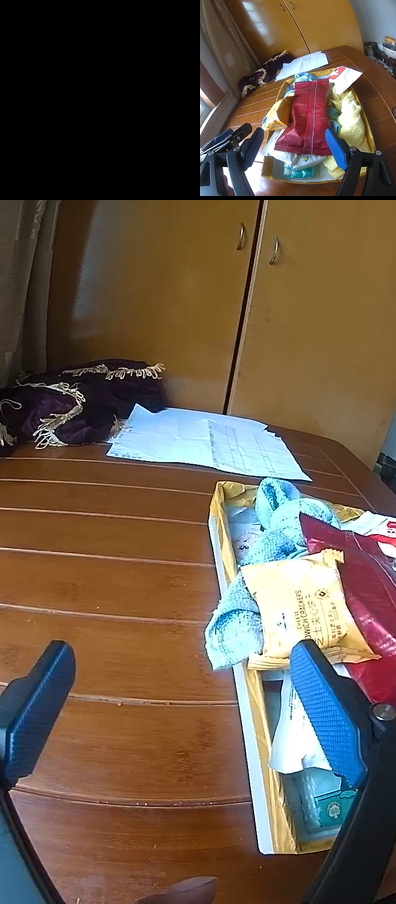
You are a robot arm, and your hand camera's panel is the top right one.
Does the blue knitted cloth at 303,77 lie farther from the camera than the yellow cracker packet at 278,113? Yes.
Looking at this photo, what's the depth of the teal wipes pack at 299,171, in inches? 5.2 inches.
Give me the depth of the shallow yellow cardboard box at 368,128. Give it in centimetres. 12.4 centimetres.
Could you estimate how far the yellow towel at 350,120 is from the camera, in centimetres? 12.6 centimetres.
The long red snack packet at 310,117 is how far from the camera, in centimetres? 14.8 centimetres.
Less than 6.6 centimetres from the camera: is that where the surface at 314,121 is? No.
